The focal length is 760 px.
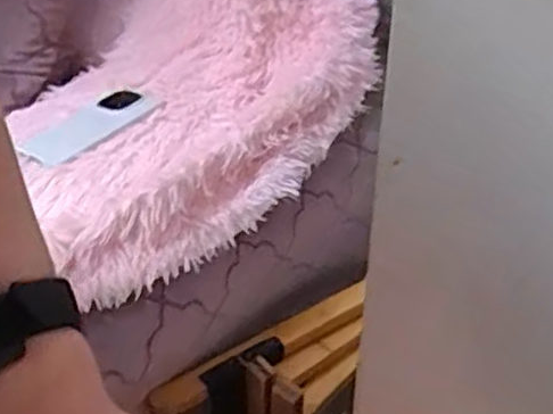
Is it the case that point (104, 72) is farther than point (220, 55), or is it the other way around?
point (104, 72)

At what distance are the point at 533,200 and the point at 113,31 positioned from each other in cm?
91.4

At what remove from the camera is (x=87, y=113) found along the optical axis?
37.02 inches

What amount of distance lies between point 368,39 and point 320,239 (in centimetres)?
27.7

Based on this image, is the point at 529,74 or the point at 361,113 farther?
the point at 361,113

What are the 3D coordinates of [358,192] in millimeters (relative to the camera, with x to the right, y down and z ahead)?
(102, -18, 929)

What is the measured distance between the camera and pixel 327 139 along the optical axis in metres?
0.89

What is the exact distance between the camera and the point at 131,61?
115.7 centimetres

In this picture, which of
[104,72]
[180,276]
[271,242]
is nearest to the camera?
[180,276]

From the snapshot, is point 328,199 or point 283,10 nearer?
point 328,199

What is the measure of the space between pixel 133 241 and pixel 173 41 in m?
0.48

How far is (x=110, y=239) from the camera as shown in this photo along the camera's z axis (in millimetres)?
740

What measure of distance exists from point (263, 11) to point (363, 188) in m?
0.29

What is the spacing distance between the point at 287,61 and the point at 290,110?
15.8 centimetres

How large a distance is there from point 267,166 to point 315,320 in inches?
7.74

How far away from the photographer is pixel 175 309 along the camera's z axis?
0.76 m

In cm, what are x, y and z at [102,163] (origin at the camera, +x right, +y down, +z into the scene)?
(-19.2, -4.8, 85.1)

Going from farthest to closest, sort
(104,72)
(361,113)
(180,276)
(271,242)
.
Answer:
(104,72) → (361,113) → (271,242) → (180,276)

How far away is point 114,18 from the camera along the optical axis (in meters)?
1.17

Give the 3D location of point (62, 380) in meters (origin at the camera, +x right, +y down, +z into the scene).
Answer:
(-0.091, 0.074, 0.323)

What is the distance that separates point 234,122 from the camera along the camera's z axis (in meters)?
0.86

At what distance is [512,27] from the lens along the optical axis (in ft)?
0.97

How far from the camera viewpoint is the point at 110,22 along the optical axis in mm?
1167
